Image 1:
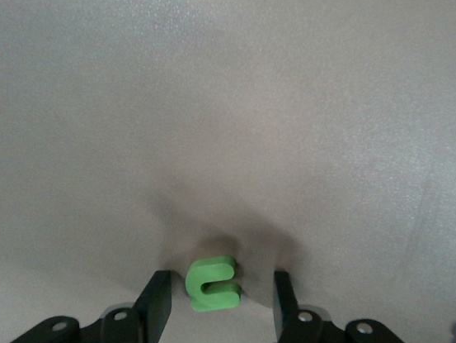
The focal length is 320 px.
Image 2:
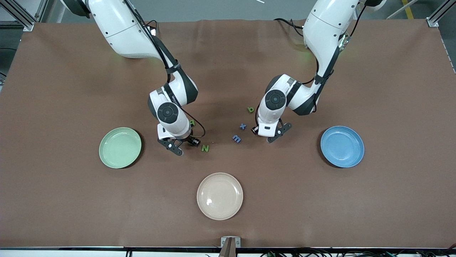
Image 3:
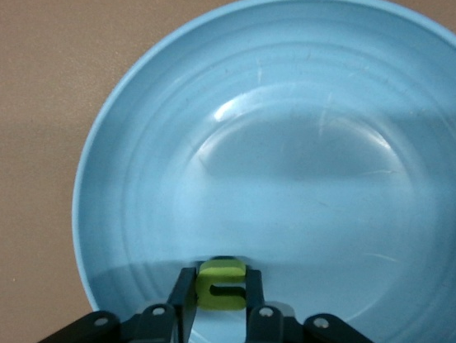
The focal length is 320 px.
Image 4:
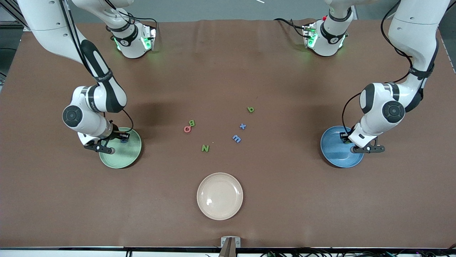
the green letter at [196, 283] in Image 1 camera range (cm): 14.7
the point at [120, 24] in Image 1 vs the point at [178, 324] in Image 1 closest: point at [120, 24] in Image 1
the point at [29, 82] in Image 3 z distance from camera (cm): 16.4
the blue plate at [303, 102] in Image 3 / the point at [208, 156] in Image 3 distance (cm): 5.1
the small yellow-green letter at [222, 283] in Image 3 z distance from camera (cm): 15.4
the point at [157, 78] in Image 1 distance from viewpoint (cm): 13.9
